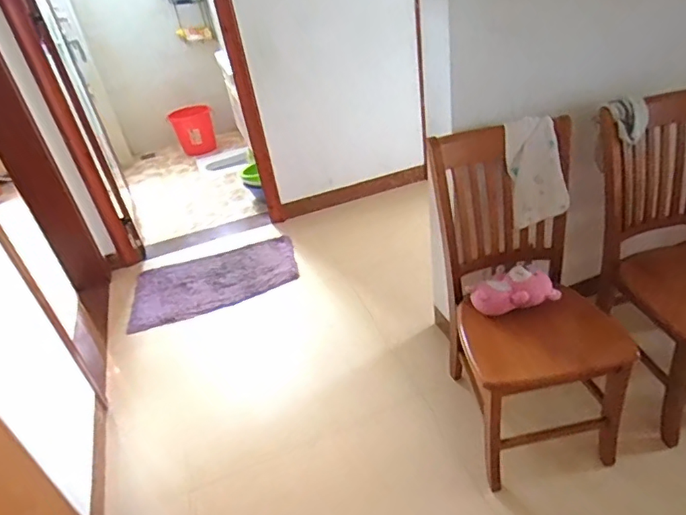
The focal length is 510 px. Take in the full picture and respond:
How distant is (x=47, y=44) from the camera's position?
7.151ft

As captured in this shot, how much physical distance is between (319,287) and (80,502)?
120.5 cm

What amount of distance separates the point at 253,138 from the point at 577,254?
1674 millimetres

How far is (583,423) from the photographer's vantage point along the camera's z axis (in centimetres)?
141.5

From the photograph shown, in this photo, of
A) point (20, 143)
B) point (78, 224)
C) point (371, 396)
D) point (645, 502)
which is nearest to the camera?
point (645, 502)

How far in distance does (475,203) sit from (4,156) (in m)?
2.006

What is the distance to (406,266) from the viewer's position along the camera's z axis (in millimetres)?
2316

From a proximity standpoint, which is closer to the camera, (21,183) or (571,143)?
(571,143)

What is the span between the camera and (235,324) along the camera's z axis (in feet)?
7.606

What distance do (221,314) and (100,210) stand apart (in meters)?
0.806

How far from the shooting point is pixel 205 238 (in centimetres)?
285.4

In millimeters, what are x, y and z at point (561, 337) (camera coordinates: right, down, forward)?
(566, 207, 1295)

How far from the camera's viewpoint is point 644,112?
4.533ft

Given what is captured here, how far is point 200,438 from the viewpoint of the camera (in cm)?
225.0

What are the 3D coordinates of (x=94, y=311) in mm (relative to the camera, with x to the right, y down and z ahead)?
(-1213, 264, 2590)

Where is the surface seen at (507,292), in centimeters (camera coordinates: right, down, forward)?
(44.8, 9.6, 136.6)

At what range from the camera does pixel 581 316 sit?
1327mm

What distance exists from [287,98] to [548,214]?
1.531 m

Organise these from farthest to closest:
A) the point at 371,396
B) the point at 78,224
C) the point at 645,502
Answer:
the point at 78,224 → the point at 371,396 → the point at 645,502

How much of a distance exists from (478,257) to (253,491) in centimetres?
102.7

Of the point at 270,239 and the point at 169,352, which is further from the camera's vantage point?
the point at 270,239

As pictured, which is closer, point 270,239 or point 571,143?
point 571,143

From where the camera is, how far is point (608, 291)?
5.310ft
